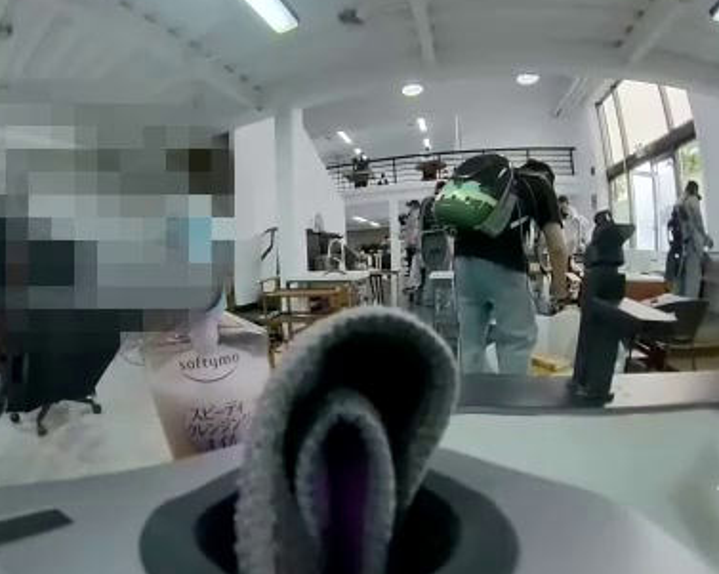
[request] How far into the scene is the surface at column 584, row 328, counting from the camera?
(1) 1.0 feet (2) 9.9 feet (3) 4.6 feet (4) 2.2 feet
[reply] 1
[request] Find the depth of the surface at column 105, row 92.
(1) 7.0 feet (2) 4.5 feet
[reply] 1
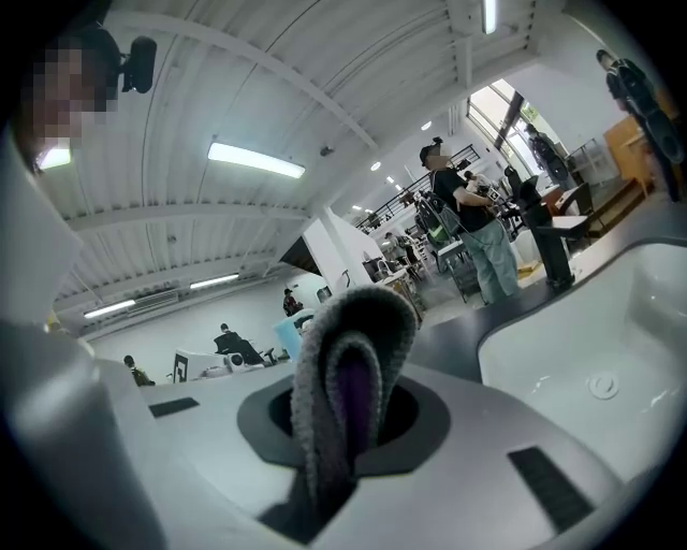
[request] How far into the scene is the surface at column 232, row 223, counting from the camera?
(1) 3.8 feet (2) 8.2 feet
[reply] 2
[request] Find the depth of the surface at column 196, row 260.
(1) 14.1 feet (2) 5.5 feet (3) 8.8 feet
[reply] 3
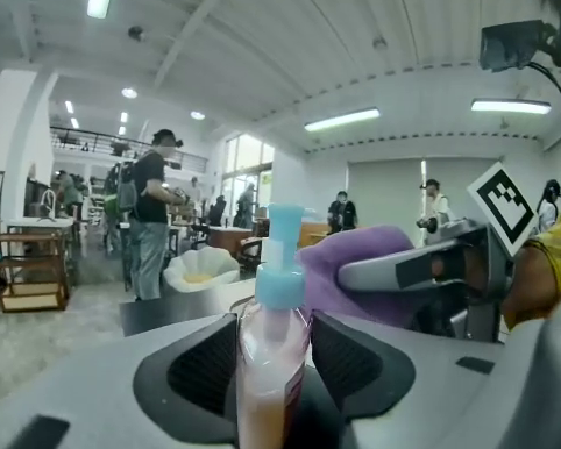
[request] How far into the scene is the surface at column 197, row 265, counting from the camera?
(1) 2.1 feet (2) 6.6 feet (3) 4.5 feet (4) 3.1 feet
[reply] 2
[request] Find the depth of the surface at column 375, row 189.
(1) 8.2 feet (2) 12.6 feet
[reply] 2
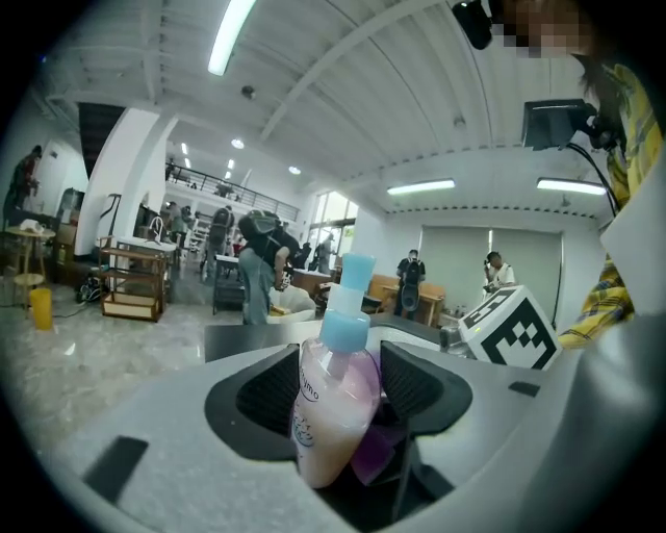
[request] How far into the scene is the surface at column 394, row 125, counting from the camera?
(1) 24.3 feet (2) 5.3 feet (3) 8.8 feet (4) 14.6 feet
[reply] 2
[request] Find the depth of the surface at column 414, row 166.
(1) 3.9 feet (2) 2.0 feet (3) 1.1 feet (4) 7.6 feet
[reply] 4
